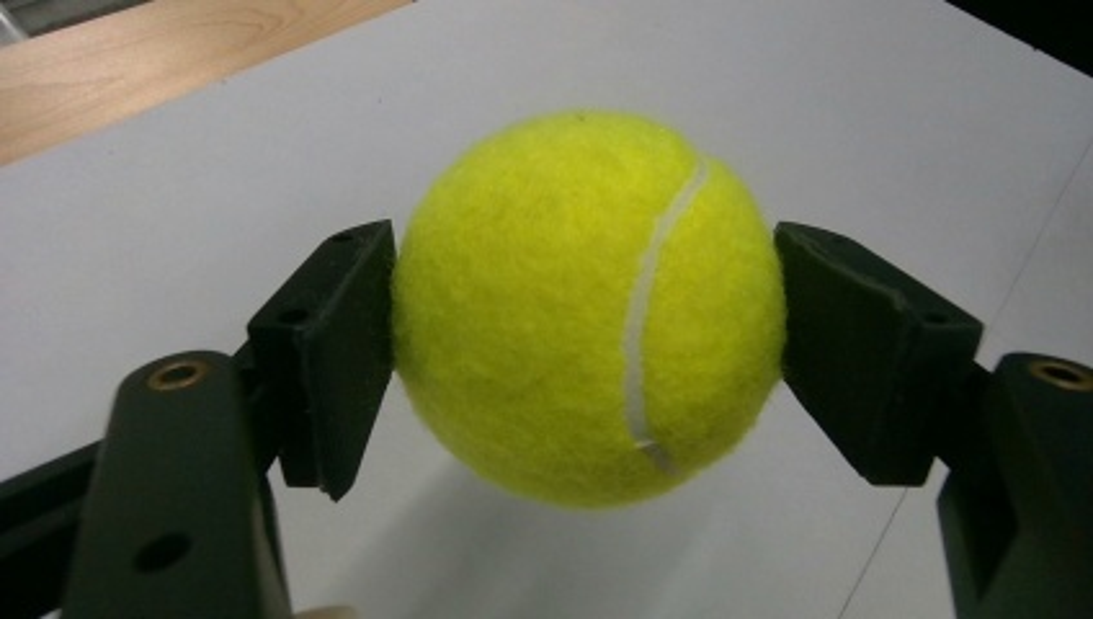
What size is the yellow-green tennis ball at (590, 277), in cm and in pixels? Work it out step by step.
Real span ~ 6.6 cm
Edges: (590, 112), (590, 504)
Apparent span = 504 - 112 = 392 px
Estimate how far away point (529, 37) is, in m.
0.281
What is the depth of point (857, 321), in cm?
8.6
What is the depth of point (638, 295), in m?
0.081
